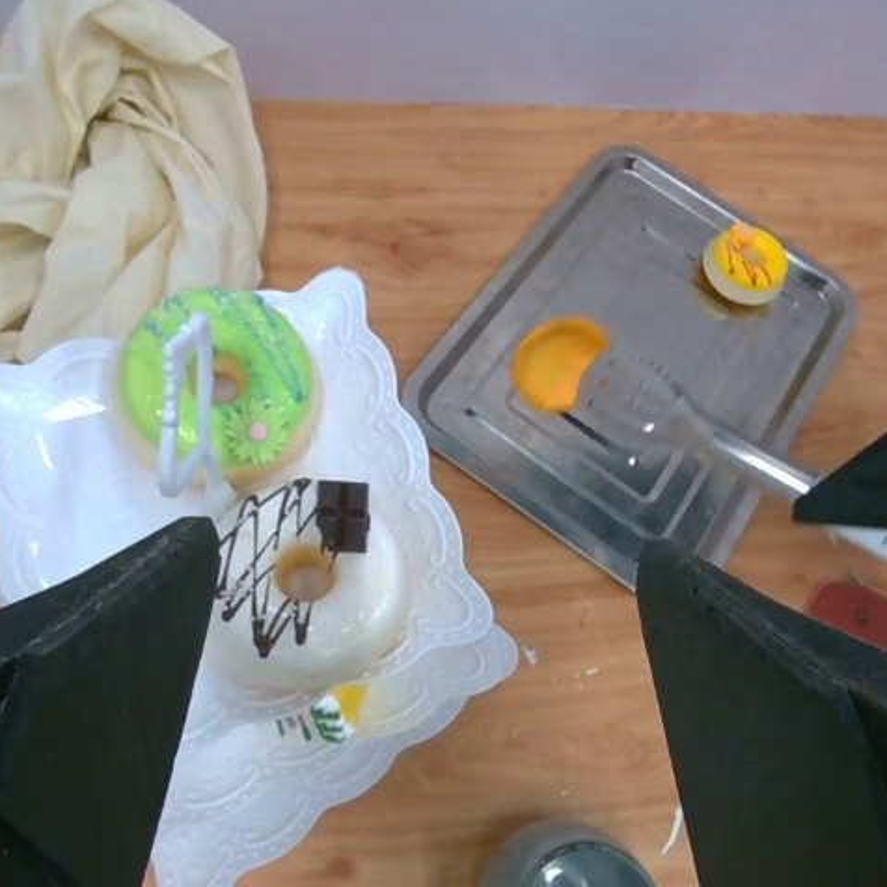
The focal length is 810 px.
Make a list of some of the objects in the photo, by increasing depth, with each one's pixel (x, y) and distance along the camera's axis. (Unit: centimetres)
white frosted donut: [291, 614]; 23.9 cm
green frosted donut: [269, 366]; 26.7 cm
gray metal tray: [621, 248]; 66.9 cm

